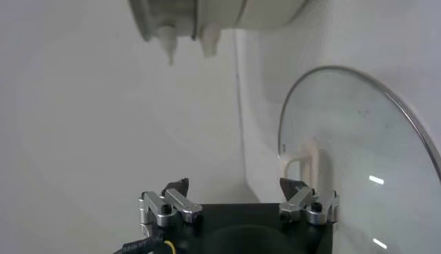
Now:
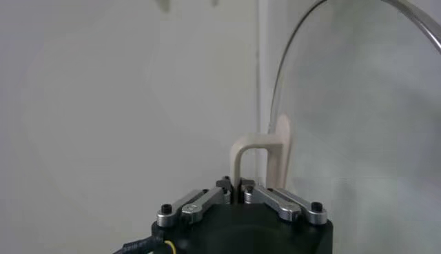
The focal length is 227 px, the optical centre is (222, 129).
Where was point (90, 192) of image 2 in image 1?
[96, 207]
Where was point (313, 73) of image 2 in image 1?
[282, 101]
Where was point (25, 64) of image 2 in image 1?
[32, 97]
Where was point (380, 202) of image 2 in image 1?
[329, 191]
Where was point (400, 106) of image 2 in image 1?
[333, 130]
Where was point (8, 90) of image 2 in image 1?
[16, 121]
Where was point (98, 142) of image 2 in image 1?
[102, 162]
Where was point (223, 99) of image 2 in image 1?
[211, 116]
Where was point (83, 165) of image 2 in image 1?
[88, 183]
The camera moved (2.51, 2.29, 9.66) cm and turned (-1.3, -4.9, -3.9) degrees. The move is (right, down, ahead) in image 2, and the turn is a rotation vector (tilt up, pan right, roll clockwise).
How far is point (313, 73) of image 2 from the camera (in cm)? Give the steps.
In image 1: (282, 101)
Lens distortion: small
With the camera's turn undone = (282, 101) rotated by (1.3, 4.9, 3.9) degrees = (306, 100)
Parallax in y = 100 - 73 = 27 px
Pixels from centre = 100 - 129 = -29 px
Depth = (focal length · move down - pixels from centre · move ahead) / parallax = (227 · 2.29 - (-29) · 9.66) / 27 = (519.83 - (-280.14)) / 27 = 799.97 / 27 = 29.6 cm
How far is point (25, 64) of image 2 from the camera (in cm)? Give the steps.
In image 1: (32, 97)
Lens distortion: small
With the camera's turn undone = (32, 97) rotated by (1.3, 4.9, 3.9) degrees = (65, 82)
Parallax in x = 65 - 25 = 40 px
Pixels from centre = 65 - 222 = -157 px
Depth = (focal length · move right - pixels from centre · move ahead) / parallax = (227 · 2.51 - (-157) · 9.66) / 40 = (569.77 - (-1516.62)) / 40 = 2086.39 / 40 = 52.2 cm
